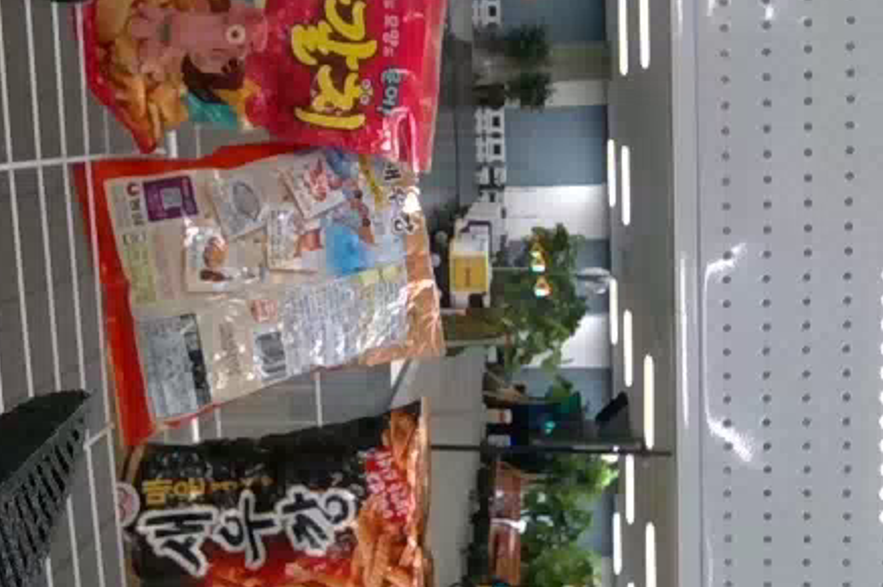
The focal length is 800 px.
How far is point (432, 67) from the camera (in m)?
0.509
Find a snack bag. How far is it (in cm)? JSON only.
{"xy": [288, 21], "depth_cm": 44.7}
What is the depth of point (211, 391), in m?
0.475
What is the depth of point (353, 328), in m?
0.515
